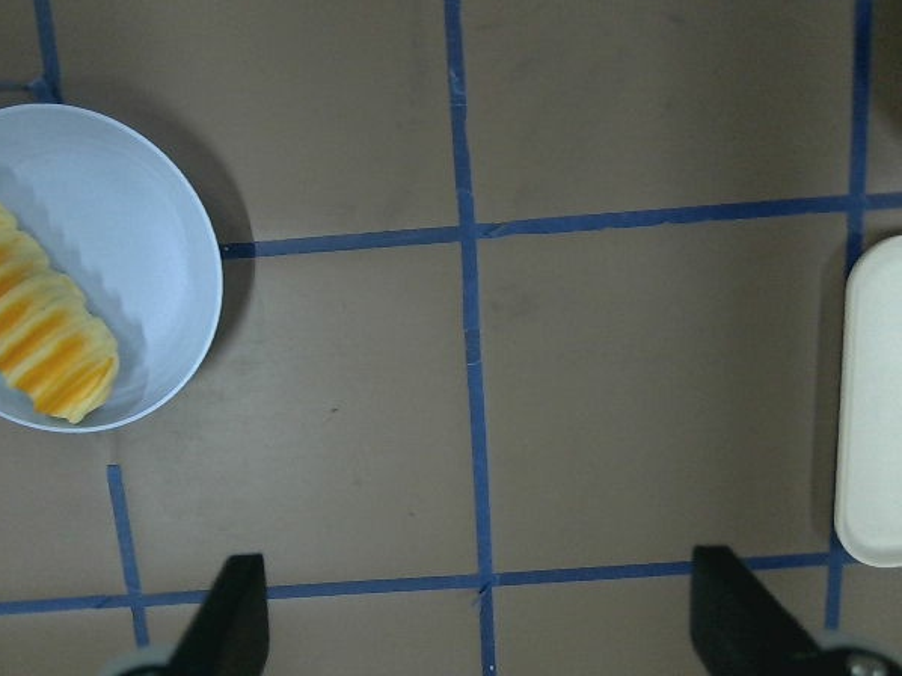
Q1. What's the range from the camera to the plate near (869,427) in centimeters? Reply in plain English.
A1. Estimated at 45.6 cm.

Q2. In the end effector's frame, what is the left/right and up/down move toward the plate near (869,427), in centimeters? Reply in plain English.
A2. It's 27.9 cm right and 4.9 cm down.

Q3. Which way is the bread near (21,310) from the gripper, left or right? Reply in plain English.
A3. Pretty sure it's left.

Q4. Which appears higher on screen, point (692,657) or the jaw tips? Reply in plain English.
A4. In the photo, the jaw tips appear higher than point (692,657).

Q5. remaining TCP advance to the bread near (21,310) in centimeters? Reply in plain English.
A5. Estimated 25.7 cm.

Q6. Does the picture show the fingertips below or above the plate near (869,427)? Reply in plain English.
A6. The fingertips appear below the plate near (869,427) in the picture.

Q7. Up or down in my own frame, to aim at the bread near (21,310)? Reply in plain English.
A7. Up, as the camera sees it.

